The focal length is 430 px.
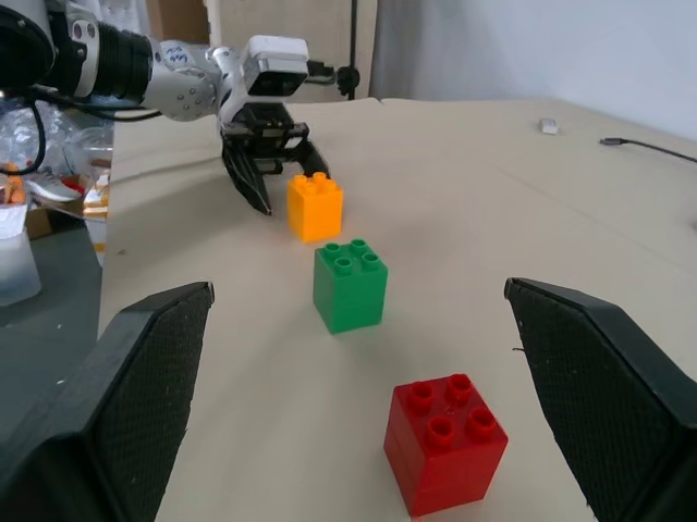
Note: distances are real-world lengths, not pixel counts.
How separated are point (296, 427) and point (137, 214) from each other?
0.240 metres

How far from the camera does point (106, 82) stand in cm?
31.5

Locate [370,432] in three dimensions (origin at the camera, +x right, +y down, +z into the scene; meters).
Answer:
(0.013, 0.076, 0.185)

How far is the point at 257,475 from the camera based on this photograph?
16.6 centimetres

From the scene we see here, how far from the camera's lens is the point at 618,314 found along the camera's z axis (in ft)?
0.244

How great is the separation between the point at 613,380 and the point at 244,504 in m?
0.140

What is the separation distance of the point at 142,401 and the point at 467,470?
0.403ft

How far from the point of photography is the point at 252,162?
0.355 m

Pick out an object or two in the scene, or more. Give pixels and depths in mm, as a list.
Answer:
- red cube (444,442): 140 mm

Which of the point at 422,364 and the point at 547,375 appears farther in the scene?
the point at 422,364

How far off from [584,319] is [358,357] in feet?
0.523

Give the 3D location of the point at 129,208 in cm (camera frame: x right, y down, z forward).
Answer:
(-17.5, -4.2, 35.0)

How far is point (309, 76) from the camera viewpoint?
1.123 ft

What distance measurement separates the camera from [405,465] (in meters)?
0.156

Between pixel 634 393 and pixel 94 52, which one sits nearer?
pixel 634 393

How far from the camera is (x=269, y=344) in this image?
0.230 metres

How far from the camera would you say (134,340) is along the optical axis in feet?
0.225

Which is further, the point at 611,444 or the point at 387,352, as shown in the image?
the point at 387,352
